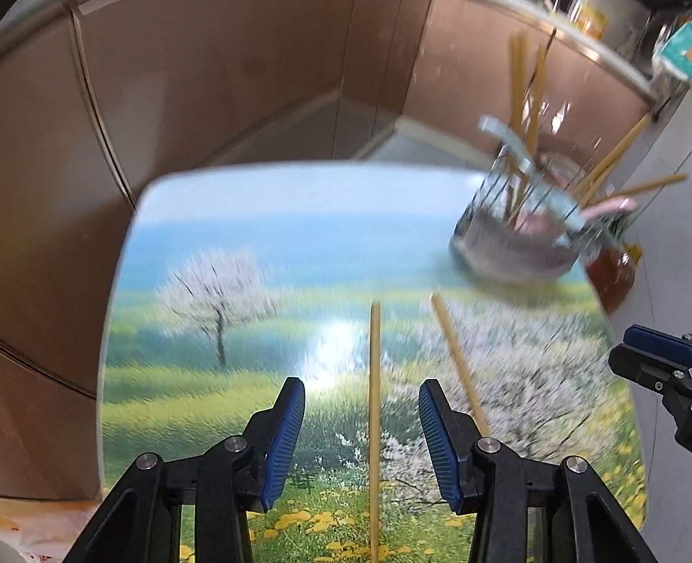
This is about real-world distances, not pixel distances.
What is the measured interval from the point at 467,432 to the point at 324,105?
28.69 inches

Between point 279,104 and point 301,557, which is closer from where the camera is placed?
point 301,557

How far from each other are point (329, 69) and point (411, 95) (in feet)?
2.309

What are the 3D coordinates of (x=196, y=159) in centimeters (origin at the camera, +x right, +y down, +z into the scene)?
(-22.3, -18.5, 39.7)

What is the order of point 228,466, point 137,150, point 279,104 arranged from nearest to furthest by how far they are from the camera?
1. point 228,466
2. point 137,150
3. point 279,104

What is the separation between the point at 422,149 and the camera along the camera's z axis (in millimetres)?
1227

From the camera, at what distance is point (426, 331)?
0.886 feet

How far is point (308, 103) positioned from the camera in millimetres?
574

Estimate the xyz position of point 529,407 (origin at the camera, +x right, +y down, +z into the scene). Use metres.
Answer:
(0.174, 0.117, 0.237)

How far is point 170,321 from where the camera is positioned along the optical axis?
0.806 feet

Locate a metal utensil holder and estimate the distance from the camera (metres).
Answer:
(515,233), 0.250 metres

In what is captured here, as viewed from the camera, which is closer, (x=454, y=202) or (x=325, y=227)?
(x=325, y=227)

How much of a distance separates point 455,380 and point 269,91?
1.707ft

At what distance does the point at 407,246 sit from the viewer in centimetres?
32.2

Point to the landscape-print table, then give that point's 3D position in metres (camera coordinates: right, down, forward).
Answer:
(215,244), at (-0.134, -0.040, 0.296)

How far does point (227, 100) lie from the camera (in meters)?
0.383

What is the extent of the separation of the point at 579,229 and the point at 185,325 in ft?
1.226

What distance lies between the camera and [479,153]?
1.156m

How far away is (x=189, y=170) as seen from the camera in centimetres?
39.5
